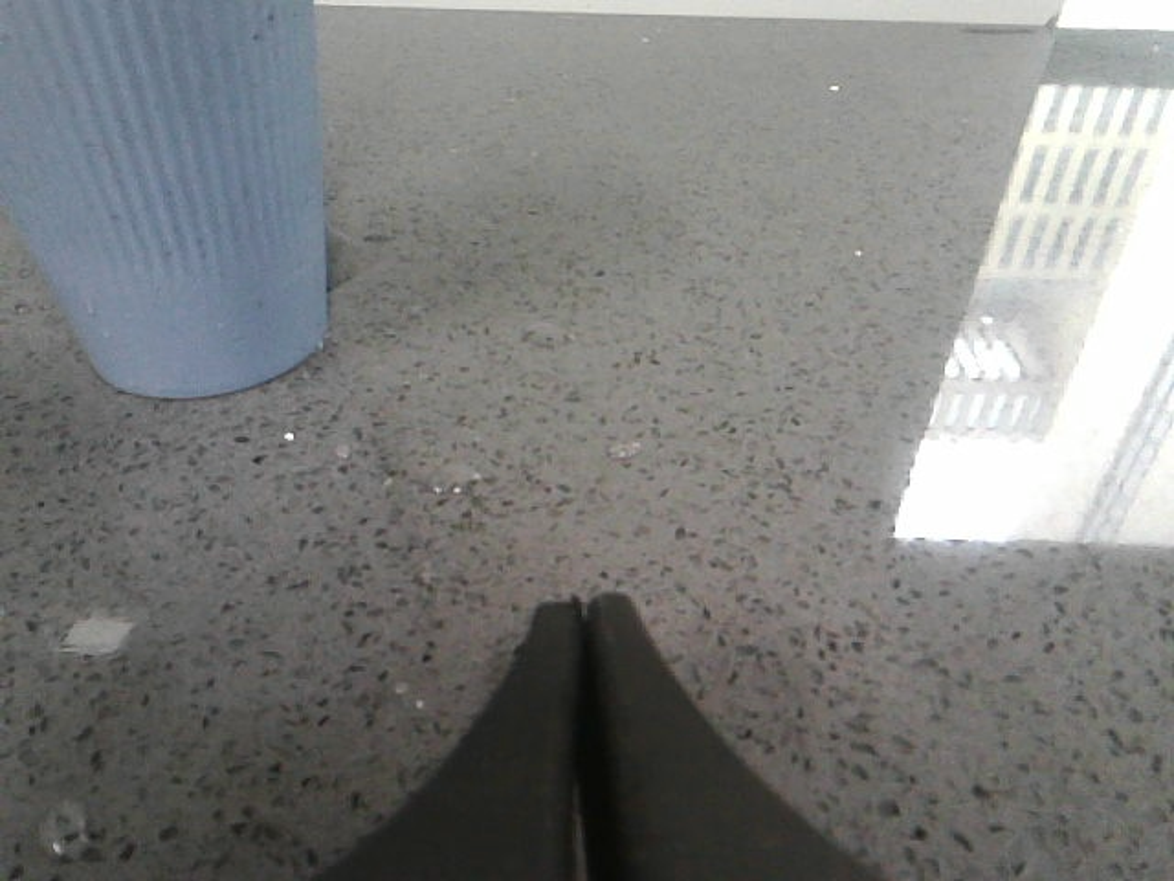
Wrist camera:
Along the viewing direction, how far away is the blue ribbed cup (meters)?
Around 0.158 m.
